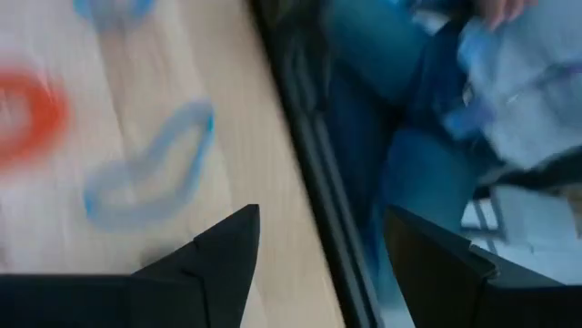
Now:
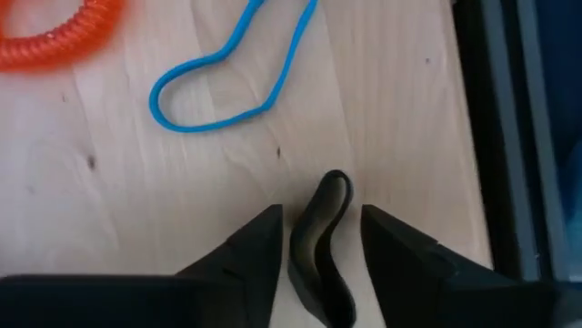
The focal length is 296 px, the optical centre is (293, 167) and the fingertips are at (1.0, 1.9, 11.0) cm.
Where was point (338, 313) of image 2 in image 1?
out of view
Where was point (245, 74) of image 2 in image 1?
[162, 177]
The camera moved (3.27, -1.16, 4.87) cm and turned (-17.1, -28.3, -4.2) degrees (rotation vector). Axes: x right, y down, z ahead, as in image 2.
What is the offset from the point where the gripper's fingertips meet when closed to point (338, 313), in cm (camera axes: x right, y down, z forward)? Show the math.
Same point in image 1: out of view, so can't triangulate
Estimated depth ≈ 11.2 cm
Right of the camera = (x - centre x) * depth / focal length = (338 - 293) * 11.2 / 296 = 1.7 cm
Down from the camera = (y - centre y) * depth / focal length = (313 - 167) * 11.2 / 296 = 5.5 cm
From the fingertips = (right, down, depth) - fingertips = (1.7, 5.5, 11.2) - (1.0, 1.9, 11.0) = (0.7, 3.6, 0.2) cm
Between the fingers? no
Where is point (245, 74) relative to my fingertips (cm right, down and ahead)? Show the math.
Same point in image 1: (162, 177)
Lens distortion: small
Without the rotation = (162, 177) rotated by (17.1, 28.3, 4.2) degrees = (318, 84)
Shift in x = 318 - 245 = 73 px
Pixels from centre = 318 - 293 = 25 px
Depth = (focal length * move right - pixels from centre * move ahead) / shift = (296 * 3.27 - 25 * 4.87) / 73 = (967.92 - 121.75) / 73 = 846.17 / 73 = 11.6 cm
Right of the camera = (x - centre x) * depth / focal length = (245 - 293) * 11.6 / 296 = -1.9 cm
Down from the camera = (y - centre y) * depth / focal length = (74 - 167) * 11.6 / 296 = -3.6 cm
From the fingertips = (right, down, depth) - fingertips = (-1.9, -3.6, 11.6) - (1.0, 1.9, 11.0) = (-2.9, -5.5, 0.6) cm
Between the fingers? no
